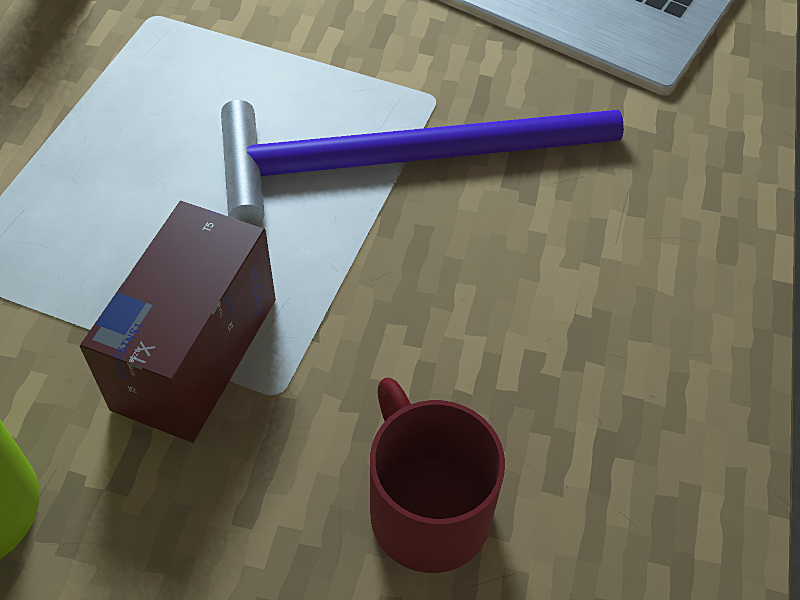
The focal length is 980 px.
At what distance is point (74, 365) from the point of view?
66.9cm

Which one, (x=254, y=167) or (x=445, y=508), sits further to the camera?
(x=254, y=167)

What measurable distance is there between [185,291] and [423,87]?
326 millimetres

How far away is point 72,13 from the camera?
876 mm

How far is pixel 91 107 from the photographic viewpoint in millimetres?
808

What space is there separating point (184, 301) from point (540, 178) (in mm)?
316

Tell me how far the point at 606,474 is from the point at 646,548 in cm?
5.3

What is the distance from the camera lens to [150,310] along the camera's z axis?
1.954 ft

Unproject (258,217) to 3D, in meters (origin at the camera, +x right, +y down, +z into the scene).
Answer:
(-0.106, -0.062, 0.732)

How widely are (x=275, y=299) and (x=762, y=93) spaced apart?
0.458m

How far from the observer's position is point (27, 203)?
0.749 meters

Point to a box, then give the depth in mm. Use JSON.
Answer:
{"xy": [182, 320], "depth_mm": 592}

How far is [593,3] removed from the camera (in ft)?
2.892

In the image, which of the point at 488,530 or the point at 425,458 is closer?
the point at 488,530

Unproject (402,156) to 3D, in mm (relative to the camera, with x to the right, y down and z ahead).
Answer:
(2, -112, 765)

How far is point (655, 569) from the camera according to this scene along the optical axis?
59.7 cm

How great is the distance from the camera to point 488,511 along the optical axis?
0.548 meters

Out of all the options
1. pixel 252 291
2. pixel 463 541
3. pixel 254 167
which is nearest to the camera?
pixel 463 541
